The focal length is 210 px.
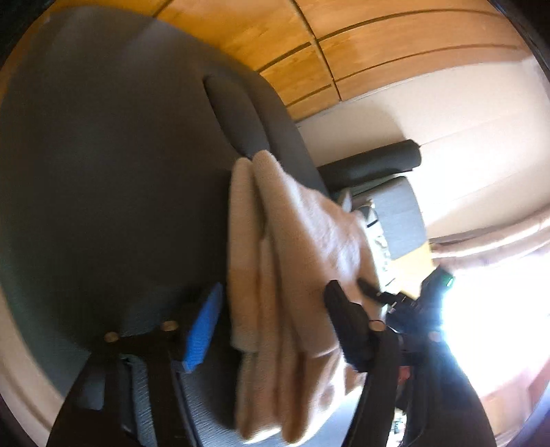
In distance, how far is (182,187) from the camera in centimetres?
13.0

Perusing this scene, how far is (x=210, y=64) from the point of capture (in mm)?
215

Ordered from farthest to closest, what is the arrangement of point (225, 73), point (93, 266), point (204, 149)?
point (225, 73) > point (204, 149) > point (93, 266)

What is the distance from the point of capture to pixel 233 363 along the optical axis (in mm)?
119

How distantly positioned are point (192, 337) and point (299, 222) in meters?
0.095

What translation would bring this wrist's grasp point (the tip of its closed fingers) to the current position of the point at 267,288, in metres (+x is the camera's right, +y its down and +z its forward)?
(-0.002, 0.003, 0.000)

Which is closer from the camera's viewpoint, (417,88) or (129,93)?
(129,93)

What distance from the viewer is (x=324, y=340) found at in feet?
0.354

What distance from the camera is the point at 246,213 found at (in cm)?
15.3

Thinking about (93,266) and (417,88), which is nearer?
(93,266)

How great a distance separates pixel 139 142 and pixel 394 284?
1.140 metres

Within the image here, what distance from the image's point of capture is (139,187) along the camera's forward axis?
0.102 meters

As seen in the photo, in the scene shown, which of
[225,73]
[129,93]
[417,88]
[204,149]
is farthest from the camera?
[417,88]

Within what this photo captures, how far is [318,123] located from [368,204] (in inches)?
23.58

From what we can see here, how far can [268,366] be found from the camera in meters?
0.110

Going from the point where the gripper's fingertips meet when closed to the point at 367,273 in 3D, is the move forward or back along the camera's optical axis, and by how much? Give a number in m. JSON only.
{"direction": "forward", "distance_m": 0.140}

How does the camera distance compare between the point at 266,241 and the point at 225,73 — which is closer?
the point at 266,241

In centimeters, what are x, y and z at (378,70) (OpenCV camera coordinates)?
(47.9, -70.3, 64.7)

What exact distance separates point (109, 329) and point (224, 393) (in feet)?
0.267

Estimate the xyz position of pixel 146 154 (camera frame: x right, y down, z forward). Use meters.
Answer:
(-0.078, -0.047, 0.110)

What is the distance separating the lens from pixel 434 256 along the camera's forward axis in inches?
40.73

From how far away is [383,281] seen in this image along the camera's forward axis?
0.897 metres

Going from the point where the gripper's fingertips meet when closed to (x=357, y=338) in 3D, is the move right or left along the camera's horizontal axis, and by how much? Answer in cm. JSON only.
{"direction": "right", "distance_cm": 3.6}

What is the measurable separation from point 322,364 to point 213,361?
0.066 meters

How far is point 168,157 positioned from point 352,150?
121.3 cm

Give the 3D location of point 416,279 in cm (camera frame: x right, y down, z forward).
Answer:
(82.3, 28.3, 96.8)

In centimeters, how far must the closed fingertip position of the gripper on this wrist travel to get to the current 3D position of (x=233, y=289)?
2.4
